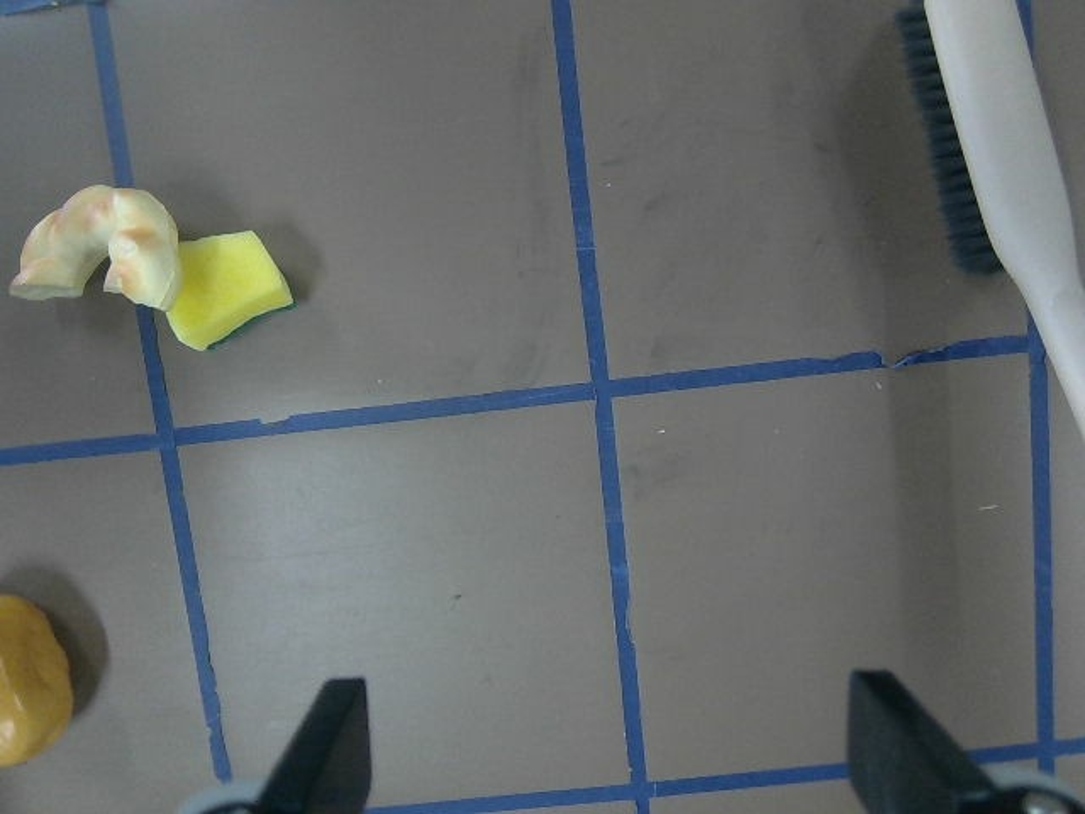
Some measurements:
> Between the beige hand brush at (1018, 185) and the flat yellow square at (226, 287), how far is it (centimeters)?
Straight line: 38.9 cm.
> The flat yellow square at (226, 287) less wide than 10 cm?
Yes
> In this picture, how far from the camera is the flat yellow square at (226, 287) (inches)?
Its depth is about 15.9 in.
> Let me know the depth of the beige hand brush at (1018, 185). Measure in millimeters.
Looks like 363 mm.
